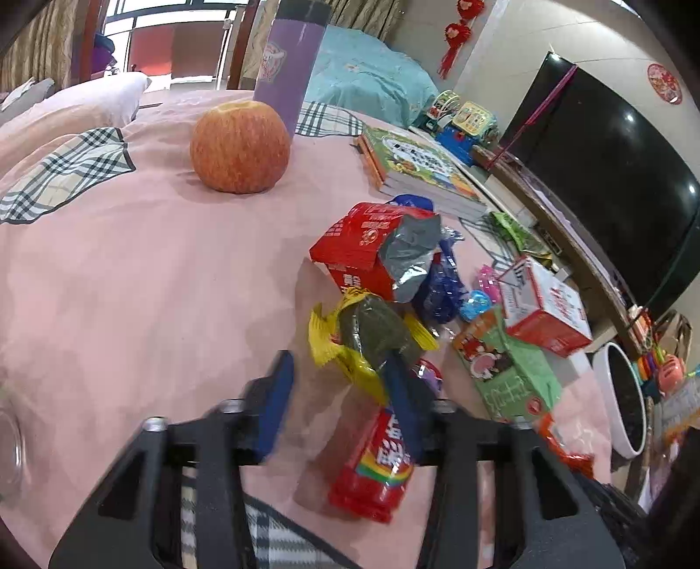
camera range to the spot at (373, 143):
0.32 meters.
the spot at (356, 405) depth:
0.14 meters.
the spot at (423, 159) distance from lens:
0.35 meters.
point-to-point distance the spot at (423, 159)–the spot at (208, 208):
0.30 meters.
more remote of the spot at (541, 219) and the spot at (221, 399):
The spot at (541, 219).
